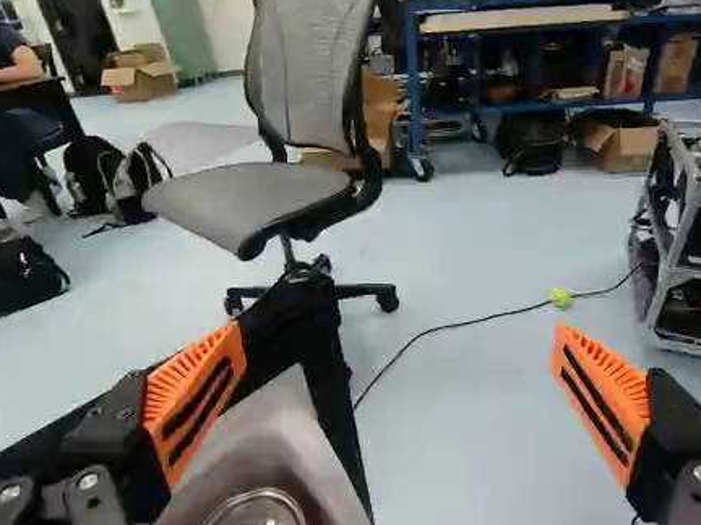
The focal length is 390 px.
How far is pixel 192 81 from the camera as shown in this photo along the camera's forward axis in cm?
627.9

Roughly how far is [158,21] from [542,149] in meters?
5.855

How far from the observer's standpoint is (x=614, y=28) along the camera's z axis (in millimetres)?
1893

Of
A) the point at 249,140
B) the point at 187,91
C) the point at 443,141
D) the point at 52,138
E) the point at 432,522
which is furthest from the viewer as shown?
the point at 187,91

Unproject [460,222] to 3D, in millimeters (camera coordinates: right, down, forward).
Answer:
(535, -195, 1836)

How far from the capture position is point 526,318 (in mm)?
1261

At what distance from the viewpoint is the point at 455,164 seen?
248.8 cm

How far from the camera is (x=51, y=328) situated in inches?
63.62

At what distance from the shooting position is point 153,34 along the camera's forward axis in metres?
5.732

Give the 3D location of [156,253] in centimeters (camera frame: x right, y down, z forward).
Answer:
(-91.5, -4.9, 198.5)

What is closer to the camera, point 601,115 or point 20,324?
point 20,324

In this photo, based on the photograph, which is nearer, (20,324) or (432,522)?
(432,522)

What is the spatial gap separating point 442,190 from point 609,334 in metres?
1.244

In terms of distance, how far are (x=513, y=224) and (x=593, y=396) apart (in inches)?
69.84

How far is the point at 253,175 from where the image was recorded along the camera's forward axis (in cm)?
114.6

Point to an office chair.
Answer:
(289, 143)

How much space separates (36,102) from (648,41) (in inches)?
125.67

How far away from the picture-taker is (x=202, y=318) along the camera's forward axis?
1.521 m
